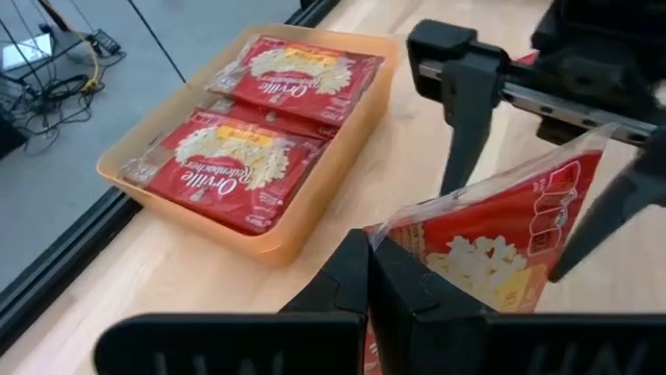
Input: At what distance from the camera does the translucent orange basket at [311, 198] appear in cm? Number only.
Output: 26.4
Input: At what distance from the camera does pixel [373, 193] appear in cm? Number only.
Output: 31.1
Input: At what distance from the camera does pixel [358, 60] appear in cm? Number only.
Output: 34.4
Input: At what distance from the camera does pixel [167, 245] appear in cm? Number only.
Output: 30.1
Input: At what distance from the camera does pixel [52, 80] appear in cm? Number only.
Output: 216.4
Input: At what distance from the camera does pixel [321, 258] appear in cm? Number only.
Output: 27.6
Input: depth from camera for pixel [529, 75]
Give it in cm. Number only.
Output: 16.9
